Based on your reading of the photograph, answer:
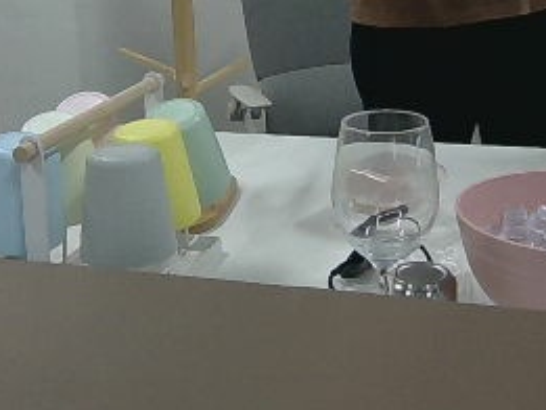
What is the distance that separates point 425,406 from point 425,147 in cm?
21.8

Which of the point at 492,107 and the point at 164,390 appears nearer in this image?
the point at 164,390

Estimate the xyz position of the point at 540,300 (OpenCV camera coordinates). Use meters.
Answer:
(0.198, 0.070, 0.725)

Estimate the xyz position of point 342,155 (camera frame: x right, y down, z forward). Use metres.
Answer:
(0.048, -0.034, 0.679)

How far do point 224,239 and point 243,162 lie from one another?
26.8 cm

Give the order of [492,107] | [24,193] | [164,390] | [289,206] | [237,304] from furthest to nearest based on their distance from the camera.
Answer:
[492,107] → [289,206] → [24,193] → [237,304] → [164,390]

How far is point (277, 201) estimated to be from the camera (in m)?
1.125

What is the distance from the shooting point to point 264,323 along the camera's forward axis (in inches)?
23.65

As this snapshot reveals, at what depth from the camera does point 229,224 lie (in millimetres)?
1059

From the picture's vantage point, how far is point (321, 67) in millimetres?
2400

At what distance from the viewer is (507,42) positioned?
4.932 ft

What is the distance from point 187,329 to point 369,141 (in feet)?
0.582

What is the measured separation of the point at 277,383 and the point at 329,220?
0.534 m

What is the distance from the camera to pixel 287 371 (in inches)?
21.52

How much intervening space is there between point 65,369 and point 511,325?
25.9 cm

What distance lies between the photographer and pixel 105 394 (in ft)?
1.747

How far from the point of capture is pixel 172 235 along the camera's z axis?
779mm

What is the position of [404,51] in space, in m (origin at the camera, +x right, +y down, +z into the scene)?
(0.213, -0.248, 1.552)

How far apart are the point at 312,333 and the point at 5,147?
1.064 feet

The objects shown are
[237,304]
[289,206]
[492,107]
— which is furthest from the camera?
[492,107]

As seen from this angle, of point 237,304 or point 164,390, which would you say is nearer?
point 164,390

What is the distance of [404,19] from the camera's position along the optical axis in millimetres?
1524
